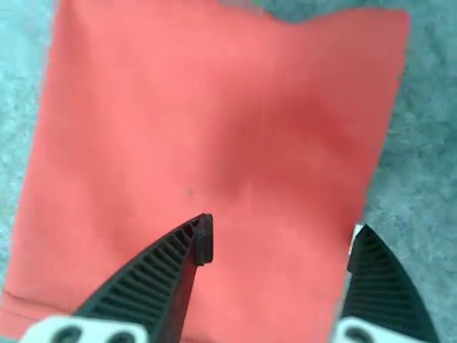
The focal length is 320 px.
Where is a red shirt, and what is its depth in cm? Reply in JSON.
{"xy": [215, 128], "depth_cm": 14.6}
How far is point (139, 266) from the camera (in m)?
0.10
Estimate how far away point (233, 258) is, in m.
0.15
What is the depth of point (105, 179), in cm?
16.1
